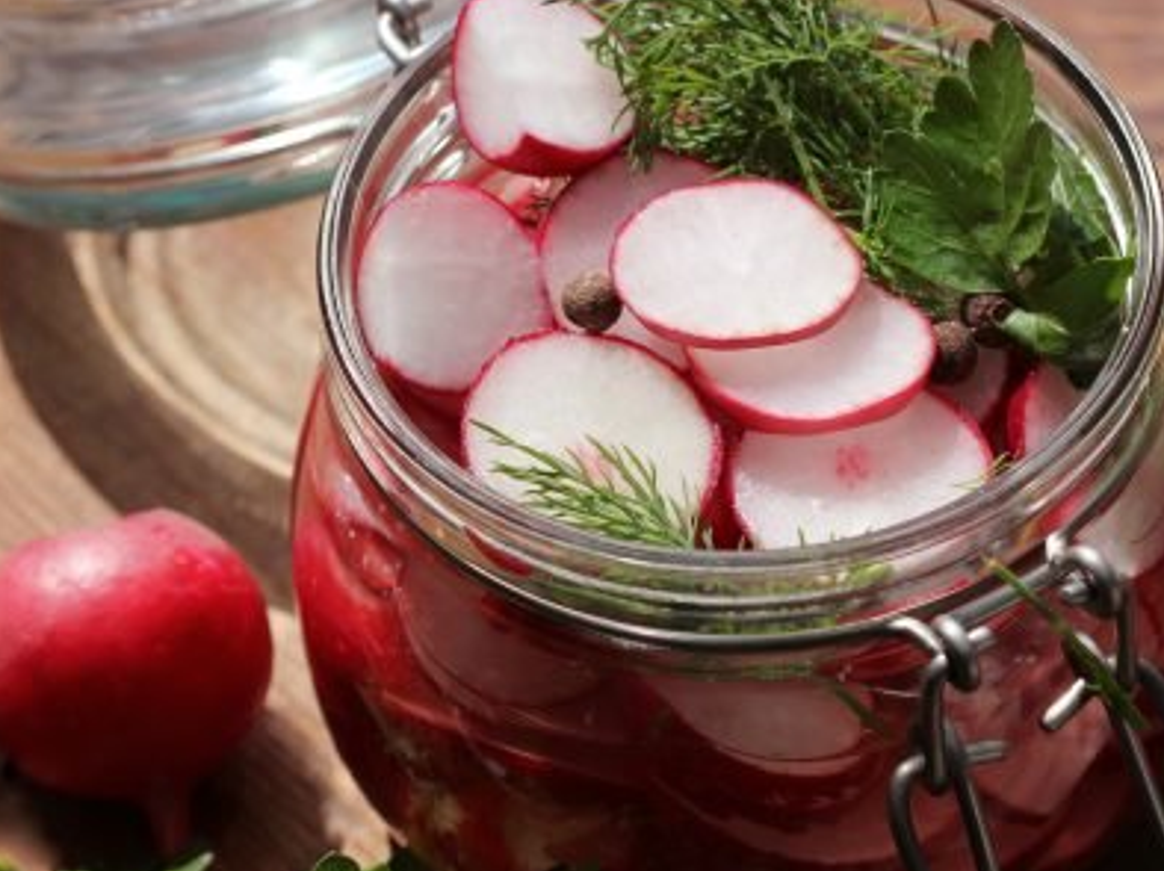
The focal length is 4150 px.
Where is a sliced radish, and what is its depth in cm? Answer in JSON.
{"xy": [734, 264], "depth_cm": 49.1}
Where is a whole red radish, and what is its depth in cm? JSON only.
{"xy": [122, 662], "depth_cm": 54.2}
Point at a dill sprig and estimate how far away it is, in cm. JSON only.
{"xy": [757, 36], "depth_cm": 50.9}
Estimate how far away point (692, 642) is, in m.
0.475
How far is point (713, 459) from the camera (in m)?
0.486
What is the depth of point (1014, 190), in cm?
49.2
